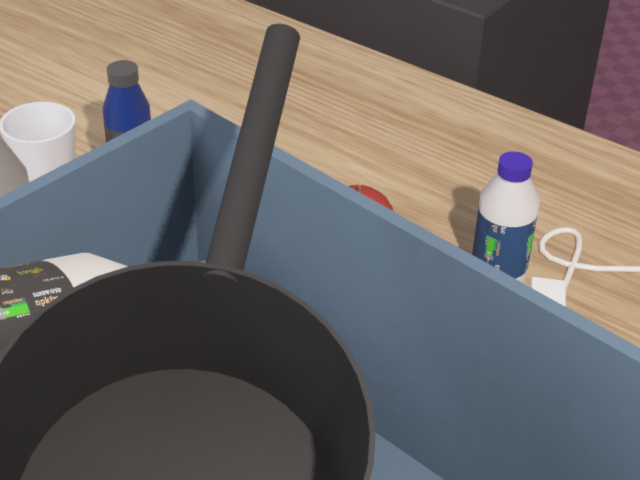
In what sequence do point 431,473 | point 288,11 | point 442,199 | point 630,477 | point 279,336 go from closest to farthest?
point 279,336, point 630,477, point 431,473, point 442,199, point 288,11

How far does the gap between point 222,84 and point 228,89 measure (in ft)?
0.04

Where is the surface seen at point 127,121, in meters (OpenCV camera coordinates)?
(-0.186, -0.115, 1.104)

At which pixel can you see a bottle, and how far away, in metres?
(508, 216), 1.016 metres

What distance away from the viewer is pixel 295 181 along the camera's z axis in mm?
848

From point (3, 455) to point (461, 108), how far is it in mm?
824

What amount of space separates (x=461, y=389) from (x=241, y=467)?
0.21 metres

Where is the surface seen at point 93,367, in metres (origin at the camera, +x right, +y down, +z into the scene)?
(-0.135, 0.076, 0.678)

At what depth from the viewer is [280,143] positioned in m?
1.26

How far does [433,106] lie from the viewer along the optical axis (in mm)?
1323

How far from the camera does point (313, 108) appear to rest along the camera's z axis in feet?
4.31

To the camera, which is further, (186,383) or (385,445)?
(385,445)

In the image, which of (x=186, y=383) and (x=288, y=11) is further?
(x=288, y=11)

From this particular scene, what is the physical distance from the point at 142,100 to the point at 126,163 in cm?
24.8

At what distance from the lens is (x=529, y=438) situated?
79.9 cm

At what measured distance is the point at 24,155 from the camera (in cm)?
108.2

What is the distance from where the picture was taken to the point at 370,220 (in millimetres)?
809

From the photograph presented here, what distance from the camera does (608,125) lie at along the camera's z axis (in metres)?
2.62
